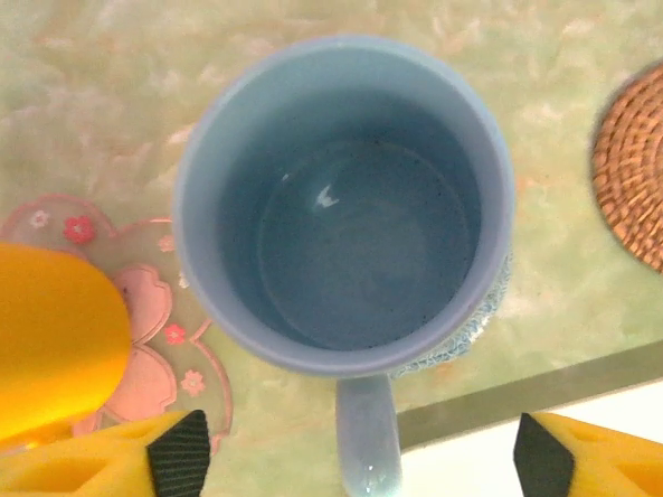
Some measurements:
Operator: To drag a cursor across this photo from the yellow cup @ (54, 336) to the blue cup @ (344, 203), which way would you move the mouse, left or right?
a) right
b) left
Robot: a
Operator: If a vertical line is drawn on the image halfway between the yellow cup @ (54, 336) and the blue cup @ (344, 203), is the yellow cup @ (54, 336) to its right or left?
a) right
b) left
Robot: b
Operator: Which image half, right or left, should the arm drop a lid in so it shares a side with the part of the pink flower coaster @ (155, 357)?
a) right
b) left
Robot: b
